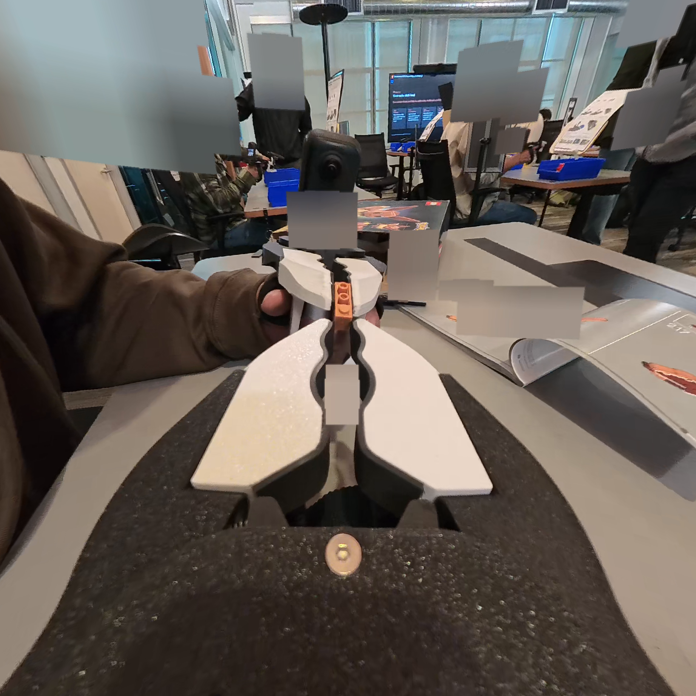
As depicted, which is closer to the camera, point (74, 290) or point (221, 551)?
point (221, 551)

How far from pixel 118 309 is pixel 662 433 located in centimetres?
48.3

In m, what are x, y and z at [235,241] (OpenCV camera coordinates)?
(-0.753, -0.712, 2.004)

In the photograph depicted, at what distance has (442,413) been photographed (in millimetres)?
83

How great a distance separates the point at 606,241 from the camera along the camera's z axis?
10.233 feet

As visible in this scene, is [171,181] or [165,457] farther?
[171,181]

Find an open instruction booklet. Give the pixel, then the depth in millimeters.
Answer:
(594, 349), 226 millimeters

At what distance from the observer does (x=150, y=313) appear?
0.31 m

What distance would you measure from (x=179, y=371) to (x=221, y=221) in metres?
1.94

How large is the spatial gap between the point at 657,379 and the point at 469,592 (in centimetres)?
24.9

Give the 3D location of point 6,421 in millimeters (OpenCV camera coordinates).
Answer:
(-224, 48, 197)

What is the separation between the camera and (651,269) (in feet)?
1.56

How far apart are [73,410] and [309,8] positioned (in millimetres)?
3461

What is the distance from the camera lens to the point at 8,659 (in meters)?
0.15

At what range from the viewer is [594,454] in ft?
0.72

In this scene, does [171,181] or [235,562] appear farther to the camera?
[171,181]

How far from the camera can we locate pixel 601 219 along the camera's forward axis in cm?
219.3

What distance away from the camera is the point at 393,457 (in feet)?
0.23
